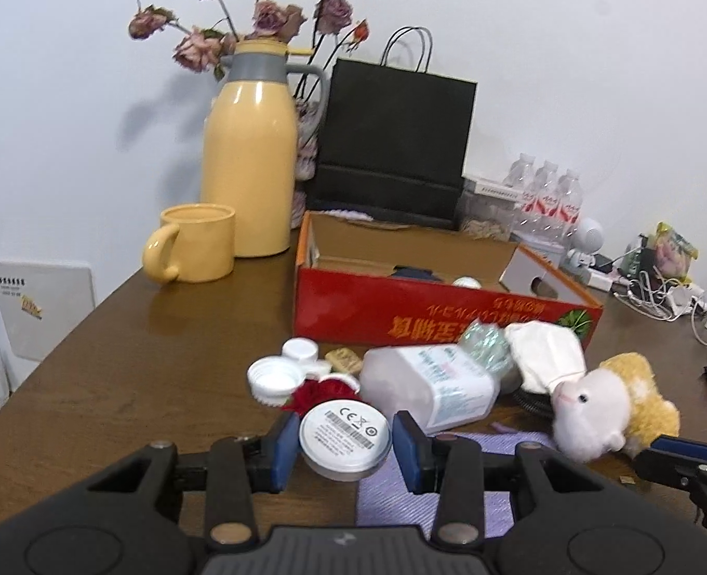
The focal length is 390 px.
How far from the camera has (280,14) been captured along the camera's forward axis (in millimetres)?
457

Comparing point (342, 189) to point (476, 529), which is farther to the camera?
point (342, 189)

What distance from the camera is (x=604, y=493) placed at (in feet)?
0.198

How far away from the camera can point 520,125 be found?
2.357 feet

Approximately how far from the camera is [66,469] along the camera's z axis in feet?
0.547

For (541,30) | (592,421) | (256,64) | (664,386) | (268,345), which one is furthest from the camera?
(541,30)

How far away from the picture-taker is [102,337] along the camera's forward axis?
30.1 centimetres

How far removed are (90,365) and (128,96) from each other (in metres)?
0.688

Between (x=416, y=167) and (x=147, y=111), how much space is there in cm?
57.4

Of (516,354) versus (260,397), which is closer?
(260,397)

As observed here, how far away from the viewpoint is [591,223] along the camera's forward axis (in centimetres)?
74.2

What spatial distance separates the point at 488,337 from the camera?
0.952 ft

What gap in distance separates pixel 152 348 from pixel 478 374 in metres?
0.266

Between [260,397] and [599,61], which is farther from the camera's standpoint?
[599,61]

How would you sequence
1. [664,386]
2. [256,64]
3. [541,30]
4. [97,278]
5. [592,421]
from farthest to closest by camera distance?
1. [97,278]
2. [541,30]
3. [256,64]
4. [664,386]
5. [592,421]

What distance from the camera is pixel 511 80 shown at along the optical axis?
68.1 centimetres

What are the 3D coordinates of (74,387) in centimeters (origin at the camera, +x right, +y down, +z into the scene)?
(-21.5, 7.1, 23.3)

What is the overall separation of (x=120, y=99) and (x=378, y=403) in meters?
0.839

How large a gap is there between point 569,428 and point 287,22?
0.603 metres

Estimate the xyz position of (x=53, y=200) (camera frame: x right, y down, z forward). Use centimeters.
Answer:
(-74.3, -24.2, 73.3)

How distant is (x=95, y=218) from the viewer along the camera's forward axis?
2.497ft

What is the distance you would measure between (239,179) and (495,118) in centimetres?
54.3

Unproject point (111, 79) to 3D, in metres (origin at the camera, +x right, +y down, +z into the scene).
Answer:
(-0.527, -0.483, 0.644)
